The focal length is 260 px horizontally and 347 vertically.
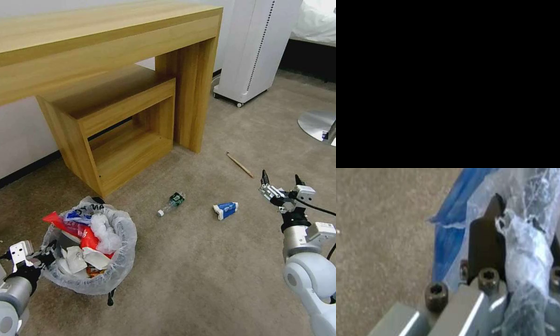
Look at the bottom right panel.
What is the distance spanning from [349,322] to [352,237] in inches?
3.76

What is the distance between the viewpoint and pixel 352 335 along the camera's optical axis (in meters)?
0.374

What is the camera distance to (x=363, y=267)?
405 millimetres

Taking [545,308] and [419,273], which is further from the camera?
[419,273]

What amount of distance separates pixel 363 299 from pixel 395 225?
99mm

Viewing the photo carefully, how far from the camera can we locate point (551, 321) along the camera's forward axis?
0.095 metres

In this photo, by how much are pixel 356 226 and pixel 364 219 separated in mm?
14

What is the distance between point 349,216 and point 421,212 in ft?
0.366

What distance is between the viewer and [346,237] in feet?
1.356

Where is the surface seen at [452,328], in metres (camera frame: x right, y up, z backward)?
(0.002, -0.017, -0.078)

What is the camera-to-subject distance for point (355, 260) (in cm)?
40.5

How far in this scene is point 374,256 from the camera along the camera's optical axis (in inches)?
16.27

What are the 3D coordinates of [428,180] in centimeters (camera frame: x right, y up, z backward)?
(-3.5, 9.8, -47.6)

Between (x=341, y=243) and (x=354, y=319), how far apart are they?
0.089 m

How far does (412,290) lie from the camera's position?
410 mm

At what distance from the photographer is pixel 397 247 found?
42.5 centimetres

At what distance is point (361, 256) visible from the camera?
1.341 feet

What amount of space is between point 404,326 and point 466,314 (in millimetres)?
19

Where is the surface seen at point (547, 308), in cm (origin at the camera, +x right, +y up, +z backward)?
(3.7, -1.6, -9.5)
